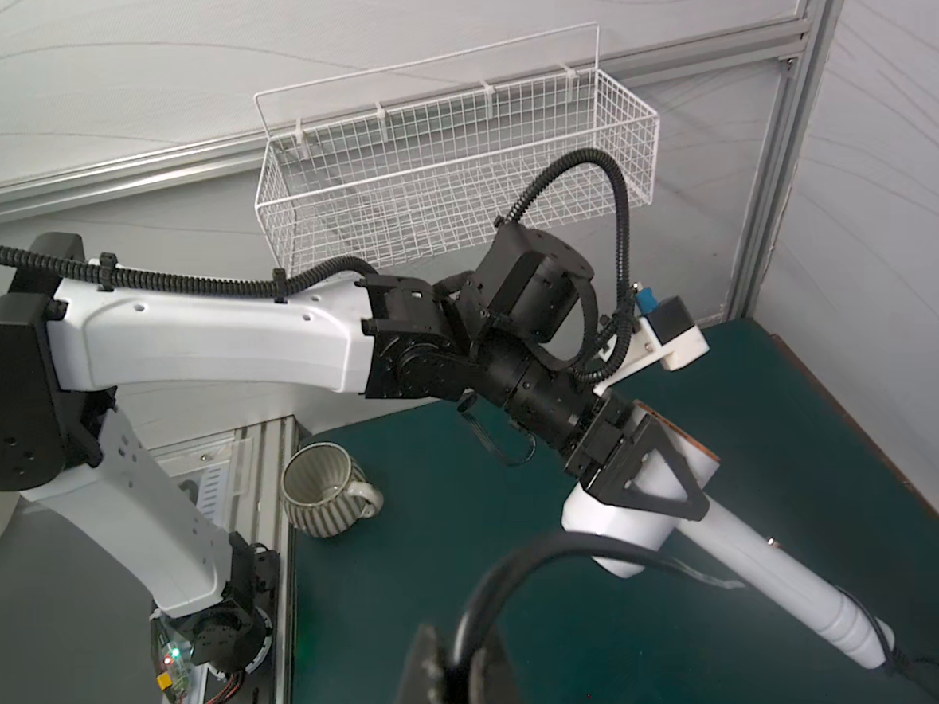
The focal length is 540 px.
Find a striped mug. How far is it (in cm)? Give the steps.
Position in the image: (328, 487)
Opposite edges: (293, 457), (350, 526)
Span in the image = sqrt((350 - 293)^2 + (526 - 457)^2) = 89 px
True span ≈ 11.1 cm
Depth = focal length * true span / span in the image = 540 * 11.1 / 89 = 67.3 cm
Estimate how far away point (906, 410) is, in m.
0.635
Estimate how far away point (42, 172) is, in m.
0.549
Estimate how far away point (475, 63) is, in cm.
57.1
